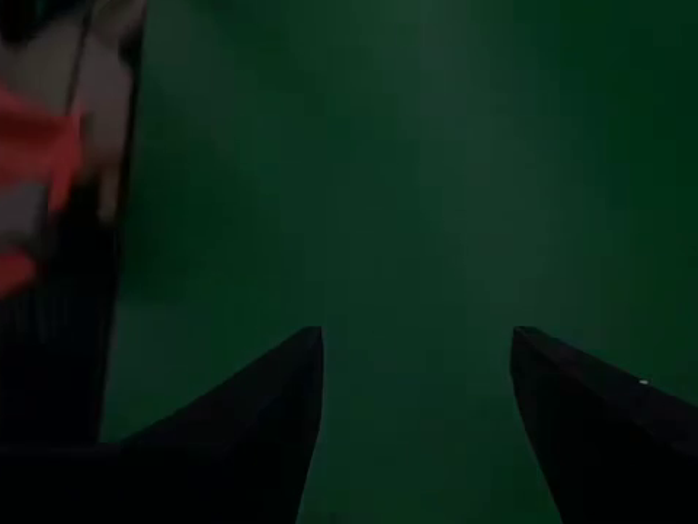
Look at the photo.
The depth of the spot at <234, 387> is 7.5 centimeters.
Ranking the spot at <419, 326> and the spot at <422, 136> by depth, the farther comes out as the spot at <422, 136>.
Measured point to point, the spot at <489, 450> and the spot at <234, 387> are 14.9 centimeters apart.
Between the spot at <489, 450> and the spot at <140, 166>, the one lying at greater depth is the spot at <140, 166>.
